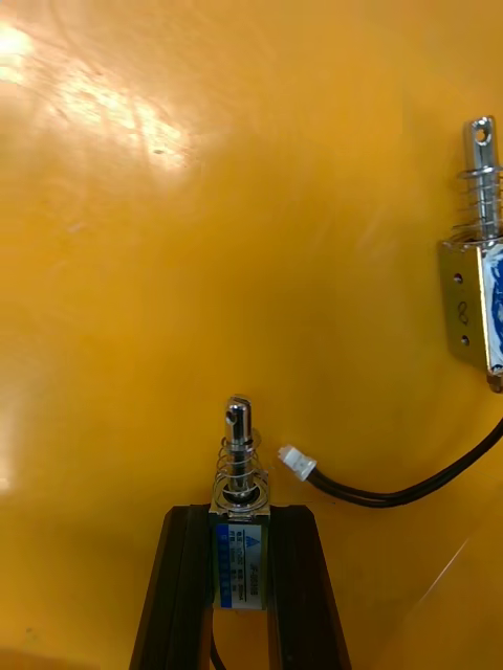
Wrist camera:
Determine whether the point at (88, 39) is positioned farther from the camera than the point at (323, 529). No
Say whether the point at (423, 420) sits closer to the lens than the point at (103, 19) does. No
hey which is further back, the point at (69, 634) or the point at (250, 363)
Answer in a sentence. The point at (69, 634) is the farther one.
In this picture, how far from the camera is the point at (103, 58) (cm)? Answer in a sentence. It's roughly 8.2 cm from the lens.
What is the Euclidean distance between the point at (69, 634) and the point at (103, 19) (cm)? Tell me briefly. roughly 16.4 cm
Estimate the distance that separates the point at (423, 420) and the point at (250, 363). Measure in cm. Answer in a sentence. I'd say 5.1 cm.
Now find how far the point at (103, 58) is from the point at (323, 529). Measure in cm. Tell me briefly. Approximately 13.0 cm.
